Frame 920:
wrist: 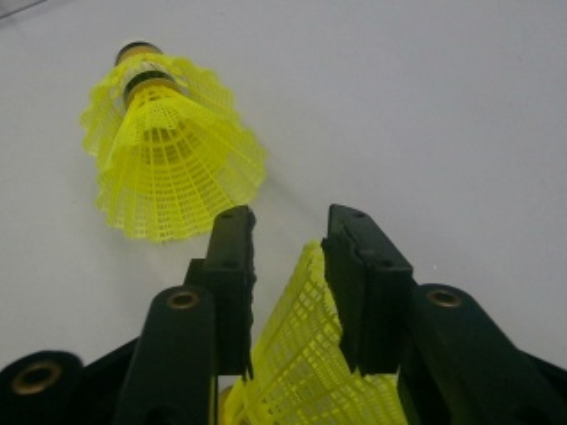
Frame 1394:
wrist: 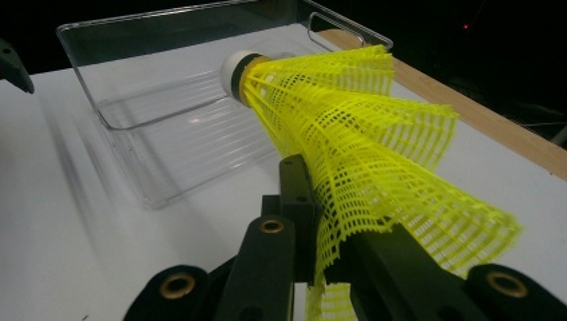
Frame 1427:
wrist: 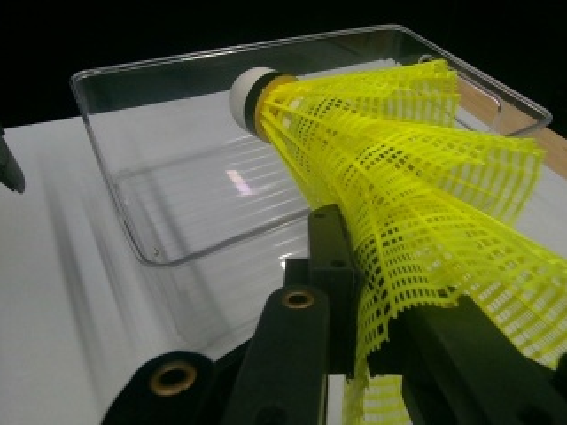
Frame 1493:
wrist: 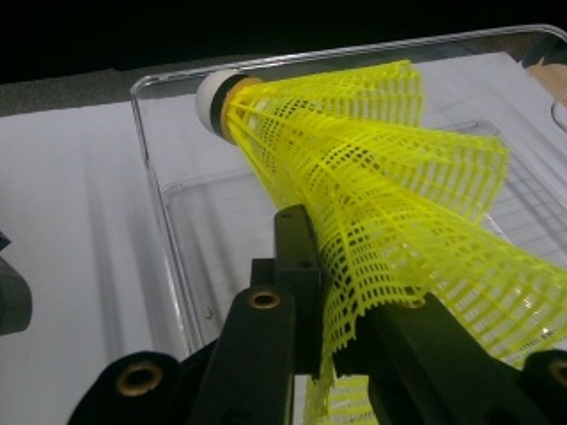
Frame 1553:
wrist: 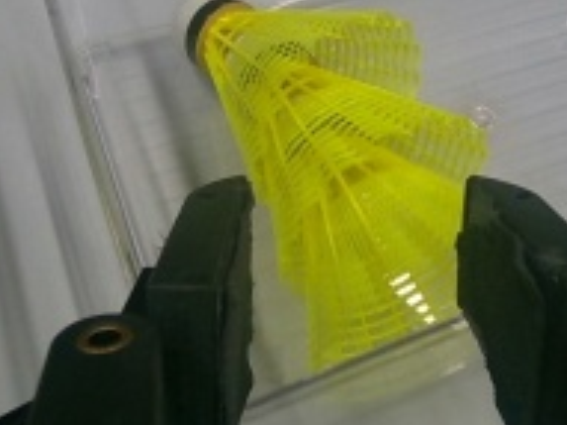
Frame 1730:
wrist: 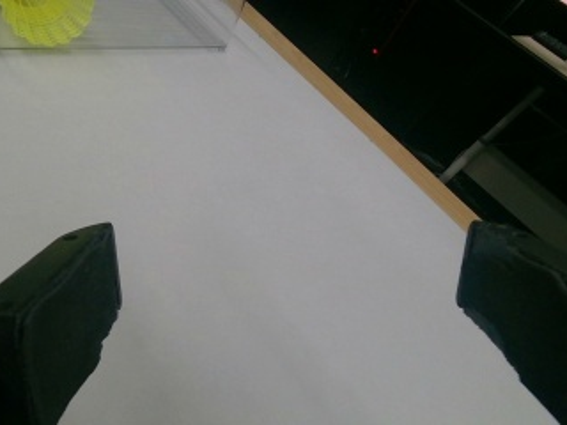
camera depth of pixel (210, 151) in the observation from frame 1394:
25.9 centimeters
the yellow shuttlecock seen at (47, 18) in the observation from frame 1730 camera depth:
25.9 centimeters
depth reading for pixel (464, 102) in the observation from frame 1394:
38.7 centimeters
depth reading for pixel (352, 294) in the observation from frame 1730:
26.8 centimeters
